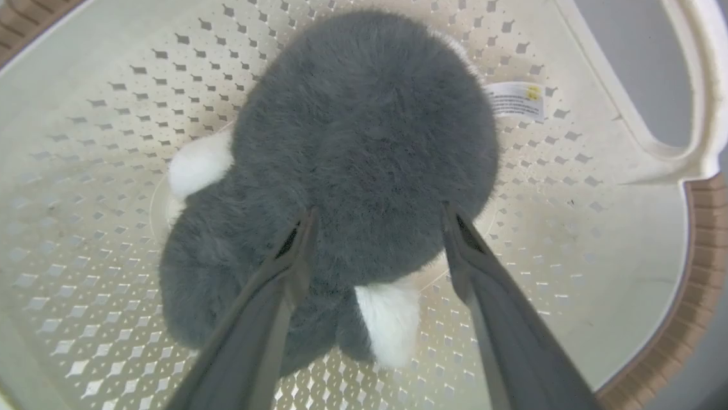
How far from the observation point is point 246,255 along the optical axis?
0.146 metres

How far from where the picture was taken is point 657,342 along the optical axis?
11.1 cm

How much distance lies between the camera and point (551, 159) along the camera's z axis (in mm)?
179

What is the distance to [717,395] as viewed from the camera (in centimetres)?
27.5

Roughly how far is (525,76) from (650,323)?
0.433 ft

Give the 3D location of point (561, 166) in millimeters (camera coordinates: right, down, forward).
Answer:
(114, -22, 173)

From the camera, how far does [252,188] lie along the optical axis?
0.143 meters

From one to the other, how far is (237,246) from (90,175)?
0.115 m

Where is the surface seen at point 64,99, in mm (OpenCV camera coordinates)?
(-141, -49, 144)

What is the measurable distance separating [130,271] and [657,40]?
438 mm

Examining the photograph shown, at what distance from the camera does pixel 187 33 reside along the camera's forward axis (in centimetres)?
15.0

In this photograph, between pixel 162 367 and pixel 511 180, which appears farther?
pixel 511 180

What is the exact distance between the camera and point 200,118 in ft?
0.718

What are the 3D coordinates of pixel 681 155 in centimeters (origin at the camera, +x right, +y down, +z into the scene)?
(12.3, -1.9, 11.1)

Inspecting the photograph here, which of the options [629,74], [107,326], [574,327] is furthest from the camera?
[629,74]

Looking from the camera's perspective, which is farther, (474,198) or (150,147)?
(150,147)

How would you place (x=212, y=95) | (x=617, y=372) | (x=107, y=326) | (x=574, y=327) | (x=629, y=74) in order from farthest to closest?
(x=629, y=74)
(x=212, y=95)
(x=107, y=326)
(x=574, y=327)
(x=617, y=372)

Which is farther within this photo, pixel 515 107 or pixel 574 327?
pixel 515 107

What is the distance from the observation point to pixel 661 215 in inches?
4.85

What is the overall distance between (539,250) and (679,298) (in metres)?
0.078

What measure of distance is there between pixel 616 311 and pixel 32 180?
283mm

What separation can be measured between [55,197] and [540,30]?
26.4 cm

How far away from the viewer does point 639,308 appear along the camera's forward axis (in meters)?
0.124
